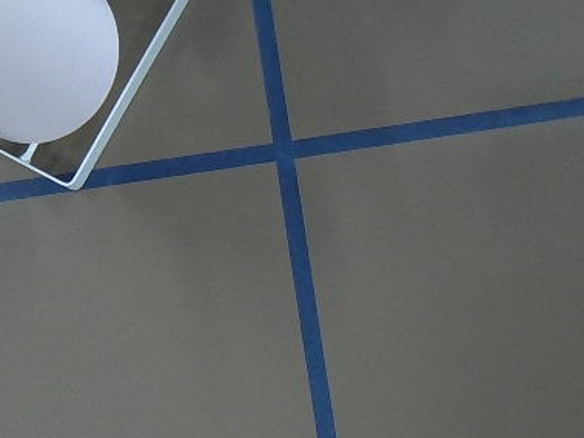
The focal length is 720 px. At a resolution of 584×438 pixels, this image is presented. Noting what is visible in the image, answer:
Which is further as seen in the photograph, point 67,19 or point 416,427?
point 416,427

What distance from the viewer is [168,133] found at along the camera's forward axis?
386 millimetres

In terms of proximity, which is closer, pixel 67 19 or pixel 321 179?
pixel 67 19

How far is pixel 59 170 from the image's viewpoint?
0.381m

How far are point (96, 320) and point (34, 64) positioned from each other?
0.162 m

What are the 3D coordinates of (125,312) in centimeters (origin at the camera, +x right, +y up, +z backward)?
(-8.8, -4.9, -37.5)

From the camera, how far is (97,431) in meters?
0.367

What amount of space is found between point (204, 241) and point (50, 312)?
8.9cm

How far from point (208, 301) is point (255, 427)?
0.232ft

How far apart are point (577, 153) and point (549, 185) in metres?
0.023

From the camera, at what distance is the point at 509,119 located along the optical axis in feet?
1.274

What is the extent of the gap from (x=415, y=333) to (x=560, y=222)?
97 mm

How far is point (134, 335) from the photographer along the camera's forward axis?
0.373 m

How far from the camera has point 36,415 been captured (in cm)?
36.8

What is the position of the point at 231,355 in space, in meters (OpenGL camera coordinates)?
(-0.032, -0.072, -0.372)

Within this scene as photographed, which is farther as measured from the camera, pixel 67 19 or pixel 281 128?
pixel 281 128

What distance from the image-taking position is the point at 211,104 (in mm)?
388

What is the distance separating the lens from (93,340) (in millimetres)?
373

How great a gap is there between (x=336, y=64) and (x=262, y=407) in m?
0.187

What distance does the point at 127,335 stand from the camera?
373 millimetres

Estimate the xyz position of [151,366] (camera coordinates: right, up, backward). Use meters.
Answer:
(-0.074, -0.077, -0.371)
